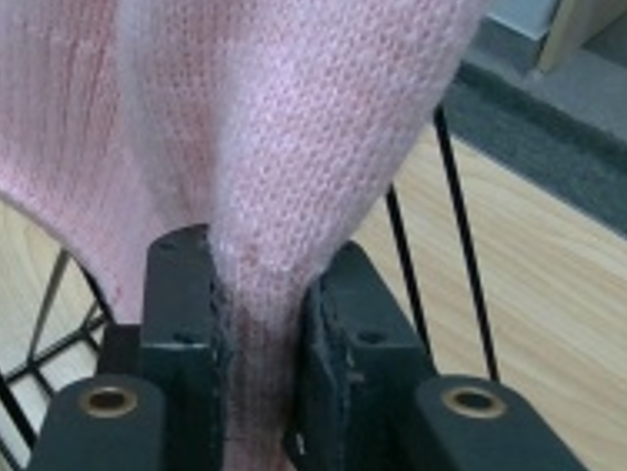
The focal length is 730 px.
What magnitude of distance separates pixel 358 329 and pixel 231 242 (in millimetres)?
22

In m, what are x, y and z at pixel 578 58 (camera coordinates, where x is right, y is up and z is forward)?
(0.511, 0.348, 1.535)

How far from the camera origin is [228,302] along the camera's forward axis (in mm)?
95

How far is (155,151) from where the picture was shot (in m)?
0.116

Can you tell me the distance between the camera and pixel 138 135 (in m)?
0.117

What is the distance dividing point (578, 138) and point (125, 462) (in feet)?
4.651

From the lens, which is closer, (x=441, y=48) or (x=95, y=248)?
(x=441, y=48)

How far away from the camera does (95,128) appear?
0.487 ft

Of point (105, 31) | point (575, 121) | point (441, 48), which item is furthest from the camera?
point (575, 121)

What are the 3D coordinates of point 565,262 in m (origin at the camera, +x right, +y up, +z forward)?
(0.131, -0.014, 0.414)

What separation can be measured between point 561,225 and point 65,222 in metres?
0.331

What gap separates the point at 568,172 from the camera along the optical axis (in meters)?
1.321

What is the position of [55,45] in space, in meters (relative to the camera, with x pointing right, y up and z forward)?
(-0.051, 0.038, 0.138)

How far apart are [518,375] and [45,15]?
0.294 m

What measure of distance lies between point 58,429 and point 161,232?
8.7cm

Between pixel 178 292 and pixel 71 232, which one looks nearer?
pixel 178 292

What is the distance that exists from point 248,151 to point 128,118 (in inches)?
1.39

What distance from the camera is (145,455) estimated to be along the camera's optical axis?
0.203 ft

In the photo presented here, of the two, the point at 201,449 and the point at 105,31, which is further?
the point at 105,31

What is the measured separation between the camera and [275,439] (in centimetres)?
10.7

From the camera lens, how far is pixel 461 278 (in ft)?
1.310

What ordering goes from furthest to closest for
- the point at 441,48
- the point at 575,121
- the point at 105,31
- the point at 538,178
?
1. the point at 575,121
2. the point at 538,178
3. the point at 105,31
4. the point at 441,48

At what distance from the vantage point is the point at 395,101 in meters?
0.089
